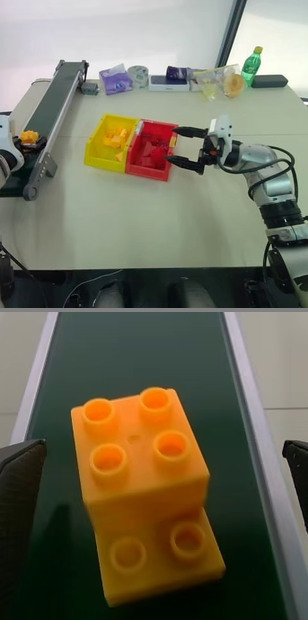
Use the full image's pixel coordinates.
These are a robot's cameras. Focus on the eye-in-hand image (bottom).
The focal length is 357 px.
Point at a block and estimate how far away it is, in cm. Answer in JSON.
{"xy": [147, 492], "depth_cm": 7.7}
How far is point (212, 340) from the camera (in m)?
0.15
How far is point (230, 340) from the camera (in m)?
0.15
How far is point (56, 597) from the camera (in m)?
0.09
